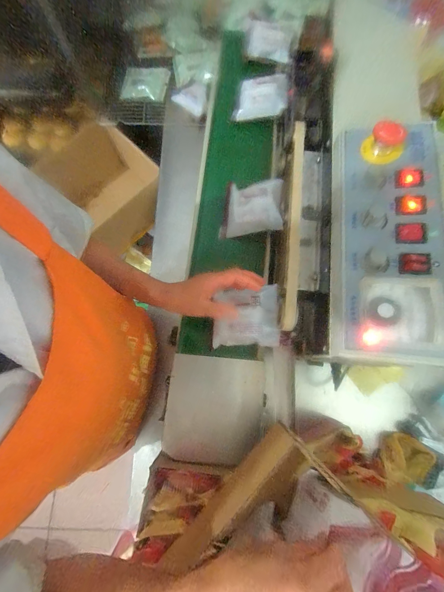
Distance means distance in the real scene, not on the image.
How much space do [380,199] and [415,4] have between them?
110.2 centimetres

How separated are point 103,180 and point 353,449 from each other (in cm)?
117.5

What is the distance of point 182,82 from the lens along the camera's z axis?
0.748 metres

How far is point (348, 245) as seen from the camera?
317 millimetres

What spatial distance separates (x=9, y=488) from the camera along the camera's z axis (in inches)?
7.95

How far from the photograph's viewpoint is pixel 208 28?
0.833 m

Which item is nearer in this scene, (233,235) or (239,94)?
(233,235)

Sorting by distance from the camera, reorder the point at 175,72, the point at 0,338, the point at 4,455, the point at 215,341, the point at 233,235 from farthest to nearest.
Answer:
1. the point at 175,72
2. the point at 233,235
3. the point at 215,341
4. the point at 4,455
5. the point at 0,338

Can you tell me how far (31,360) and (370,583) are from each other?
13.35 inches

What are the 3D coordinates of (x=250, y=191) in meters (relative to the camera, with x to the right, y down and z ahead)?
(0.051, -0.191, 0.469)

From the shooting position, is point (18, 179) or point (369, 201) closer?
point (18, 179)

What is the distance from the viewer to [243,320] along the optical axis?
0.402 meters

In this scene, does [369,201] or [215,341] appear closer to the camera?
[369,201]

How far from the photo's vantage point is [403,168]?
1.075 ft

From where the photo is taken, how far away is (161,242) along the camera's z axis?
711mm

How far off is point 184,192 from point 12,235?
540 mm

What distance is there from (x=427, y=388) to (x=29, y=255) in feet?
2.487

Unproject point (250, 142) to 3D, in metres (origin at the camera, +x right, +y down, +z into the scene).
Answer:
(0.063, -0.335, 0.560)

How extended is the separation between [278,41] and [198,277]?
2.005ft

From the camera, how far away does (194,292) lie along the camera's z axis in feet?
1.132

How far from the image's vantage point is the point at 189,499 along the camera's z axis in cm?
34.1

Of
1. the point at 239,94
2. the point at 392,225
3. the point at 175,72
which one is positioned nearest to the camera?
the point at 392,225

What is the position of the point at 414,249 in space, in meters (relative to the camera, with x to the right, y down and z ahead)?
(0.225, -0.054, 0.300)
